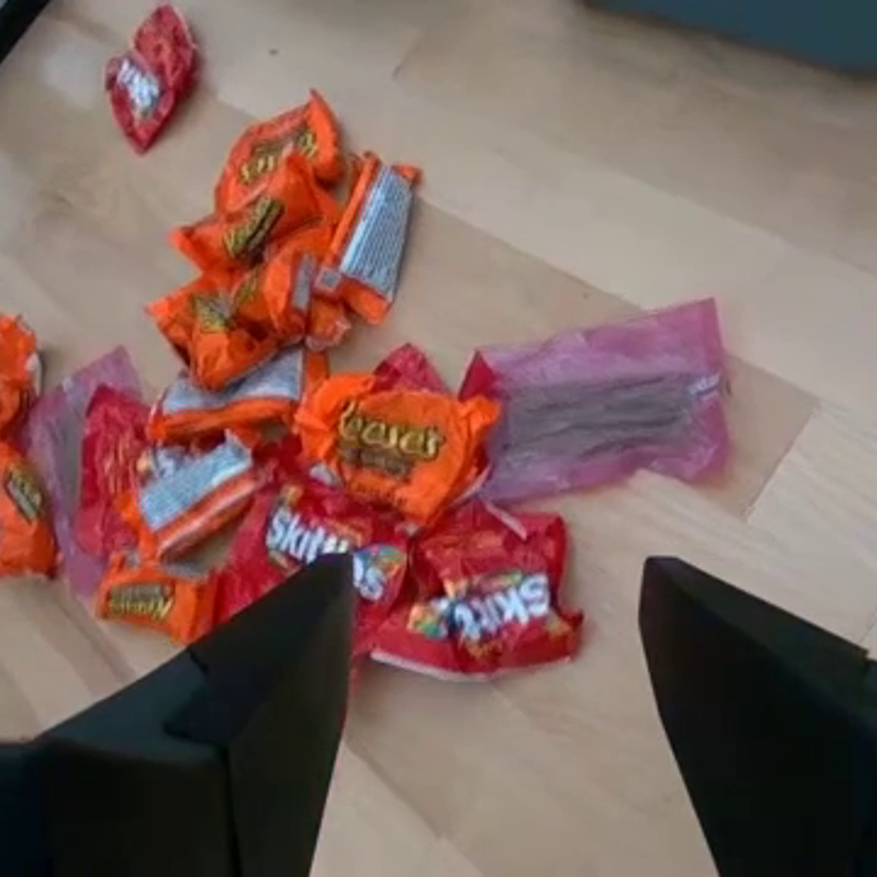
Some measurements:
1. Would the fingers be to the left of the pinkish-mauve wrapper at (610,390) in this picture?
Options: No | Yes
Yes
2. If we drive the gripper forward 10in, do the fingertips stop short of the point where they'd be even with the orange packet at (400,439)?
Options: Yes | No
No
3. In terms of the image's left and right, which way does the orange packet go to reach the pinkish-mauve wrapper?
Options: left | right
right
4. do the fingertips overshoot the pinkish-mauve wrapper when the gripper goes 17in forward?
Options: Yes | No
Yes
